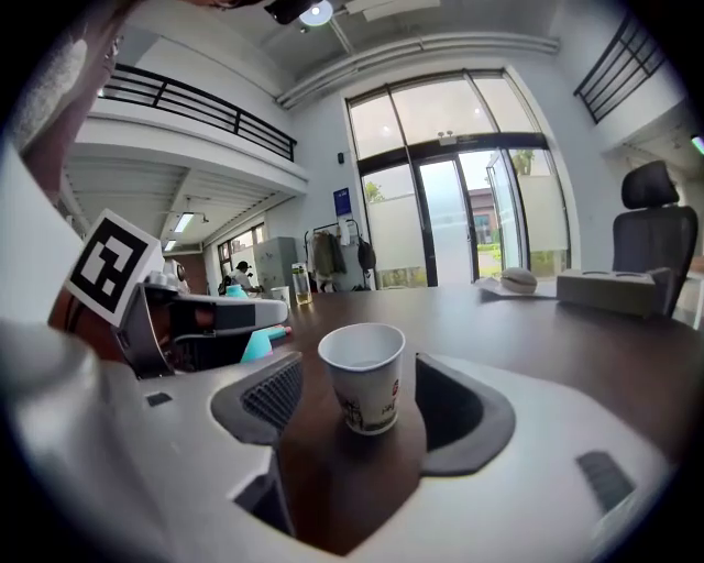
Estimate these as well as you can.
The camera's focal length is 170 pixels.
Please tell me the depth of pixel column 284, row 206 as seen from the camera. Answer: 3.33 m
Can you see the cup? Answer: yes
